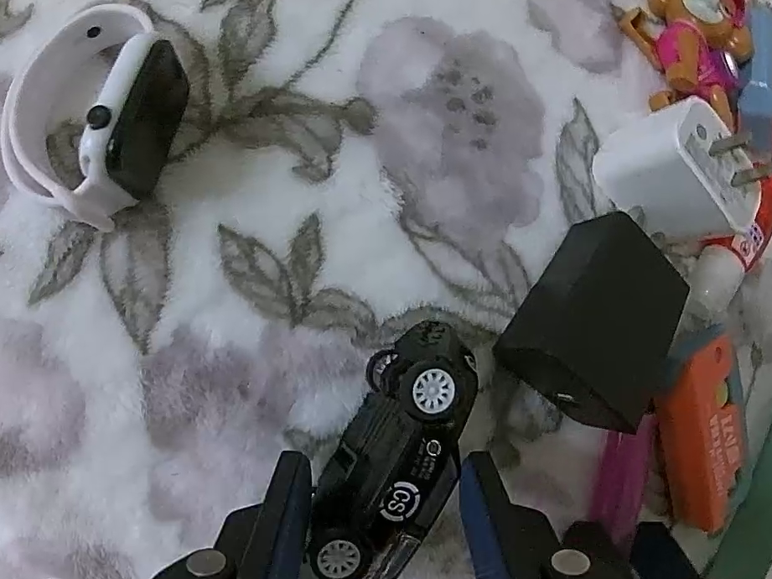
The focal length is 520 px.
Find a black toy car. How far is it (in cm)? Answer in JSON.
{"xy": [394, 464], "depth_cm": 11.0}
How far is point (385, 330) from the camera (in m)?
0.140
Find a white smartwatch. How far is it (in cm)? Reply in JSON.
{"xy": [105, 112], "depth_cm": 9.1}
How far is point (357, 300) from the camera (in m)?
0.138
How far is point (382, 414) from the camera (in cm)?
11.6
